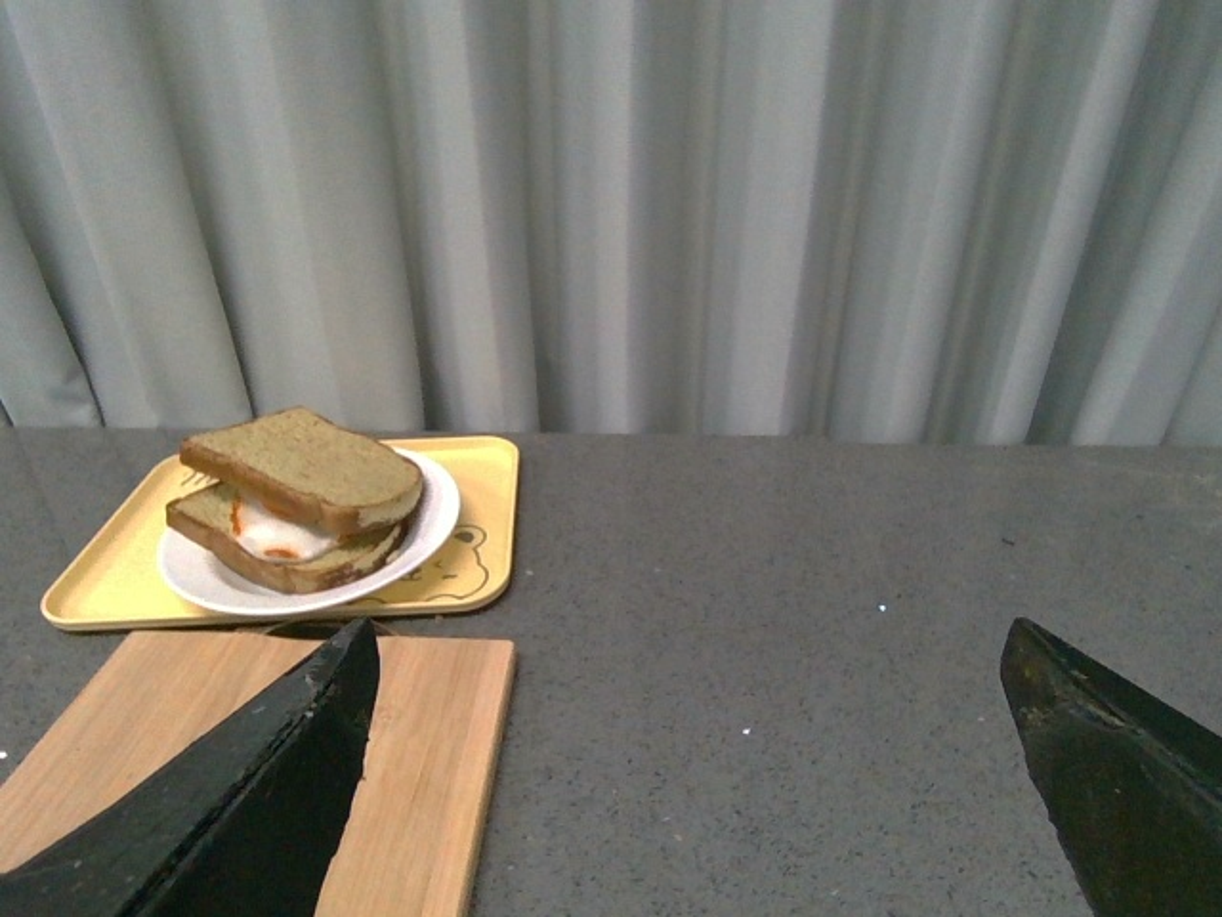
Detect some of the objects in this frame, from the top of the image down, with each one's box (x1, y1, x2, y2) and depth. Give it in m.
- gray curtain: [0, 0, 1222, 443], 0.663 m
- sandwich: [166, 407, 424, 594], 0.479 m
- yellow tray: [42, 437, 519, 630], 0.537 m
- white plate: [158, 449, 460, 617], 0.504 m
- wooden cutting board: [0, 632, 514, 917], 0.336 m

